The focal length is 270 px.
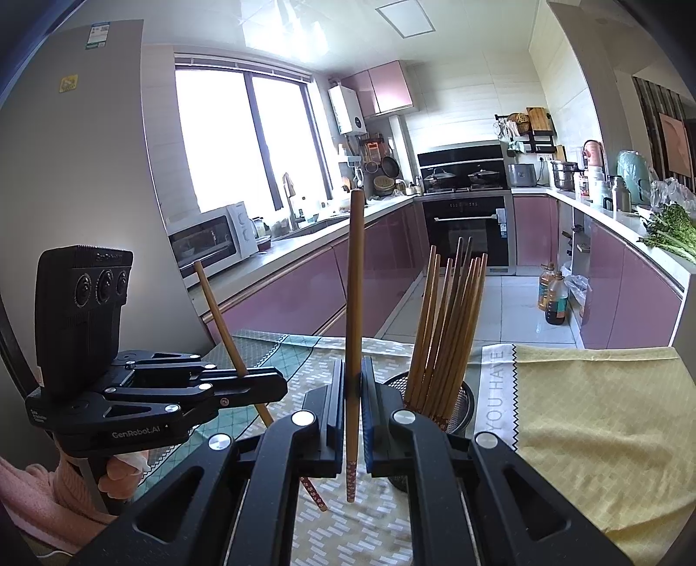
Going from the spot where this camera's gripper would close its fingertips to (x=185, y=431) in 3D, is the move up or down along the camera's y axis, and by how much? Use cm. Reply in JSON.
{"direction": "down", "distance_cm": 2.8}

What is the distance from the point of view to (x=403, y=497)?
0.670ft

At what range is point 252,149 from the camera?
1.60 meters

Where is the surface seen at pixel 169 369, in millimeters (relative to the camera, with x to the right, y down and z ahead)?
(-121, 46, 146)

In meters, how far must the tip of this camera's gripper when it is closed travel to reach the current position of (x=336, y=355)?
0.33

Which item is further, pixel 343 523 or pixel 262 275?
pixel 262 275

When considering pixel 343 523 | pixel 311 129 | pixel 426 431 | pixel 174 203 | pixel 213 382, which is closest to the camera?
pixel 426 431

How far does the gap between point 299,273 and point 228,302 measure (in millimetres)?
357

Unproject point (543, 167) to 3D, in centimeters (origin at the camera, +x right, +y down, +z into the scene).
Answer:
(190.4, -131.2, 186.2)

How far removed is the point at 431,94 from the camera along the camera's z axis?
6.831 feet

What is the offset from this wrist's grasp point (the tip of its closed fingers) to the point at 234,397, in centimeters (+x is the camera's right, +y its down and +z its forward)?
(-6.5, 1.7, 0.3)

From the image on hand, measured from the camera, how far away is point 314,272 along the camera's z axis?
1.15 meters

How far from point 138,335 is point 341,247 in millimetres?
1031

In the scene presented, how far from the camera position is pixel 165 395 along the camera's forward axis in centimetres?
11.0

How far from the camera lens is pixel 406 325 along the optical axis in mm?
1868

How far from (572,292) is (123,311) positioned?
197.9 cm

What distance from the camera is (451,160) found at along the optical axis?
225.6cm

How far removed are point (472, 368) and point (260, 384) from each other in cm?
30.2

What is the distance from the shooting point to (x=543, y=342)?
4.213 feet

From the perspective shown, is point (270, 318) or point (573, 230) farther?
point (573, 230)

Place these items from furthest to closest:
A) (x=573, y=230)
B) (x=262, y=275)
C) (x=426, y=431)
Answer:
(x=573, y=230) → (x=262, y=275) → (x=426, y=431)

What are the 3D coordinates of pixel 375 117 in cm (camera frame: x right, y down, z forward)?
(27.2, -195.2, 234.2)

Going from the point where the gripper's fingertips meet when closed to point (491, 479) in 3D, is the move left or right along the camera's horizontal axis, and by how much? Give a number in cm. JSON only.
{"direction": "right", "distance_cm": 3.5}

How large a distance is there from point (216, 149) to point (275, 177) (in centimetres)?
54.4

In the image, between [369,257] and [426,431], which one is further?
[369,257]

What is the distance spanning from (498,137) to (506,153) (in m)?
0.19

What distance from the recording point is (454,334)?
0.713 ft
